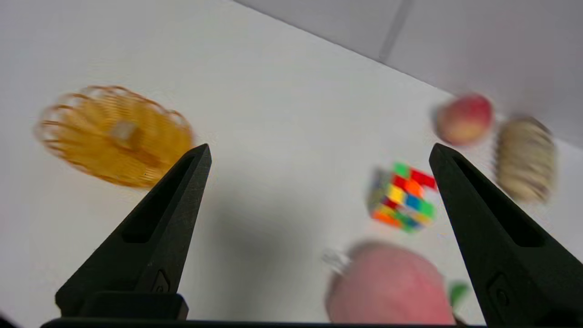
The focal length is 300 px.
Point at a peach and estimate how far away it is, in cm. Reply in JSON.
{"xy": [464, 117], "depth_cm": 42.5}
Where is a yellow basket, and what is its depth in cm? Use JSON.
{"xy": [122, 138], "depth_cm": 37.9}
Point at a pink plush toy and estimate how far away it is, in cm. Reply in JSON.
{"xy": [387, 290], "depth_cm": 26.1}
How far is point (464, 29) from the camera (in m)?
0.439
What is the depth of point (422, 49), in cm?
49.2
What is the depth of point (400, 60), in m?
0.527
